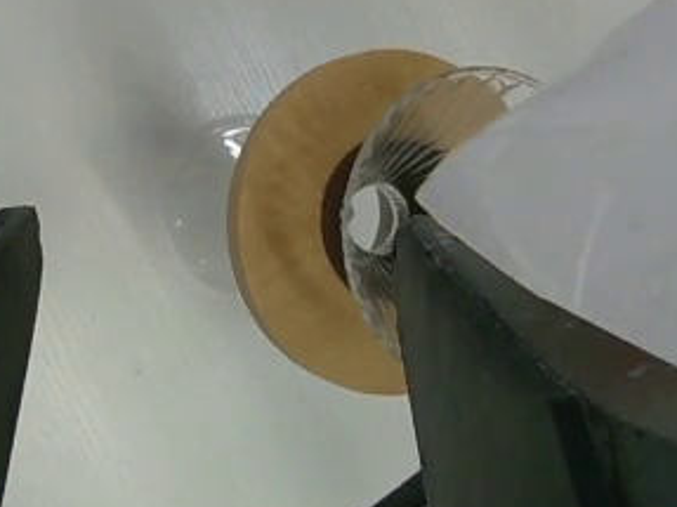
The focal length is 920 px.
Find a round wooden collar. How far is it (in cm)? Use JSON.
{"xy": [300, 149], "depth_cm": 30.9}
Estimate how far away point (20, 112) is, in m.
0.421
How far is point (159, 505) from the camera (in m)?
0.433
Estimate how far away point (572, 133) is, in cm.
22.9
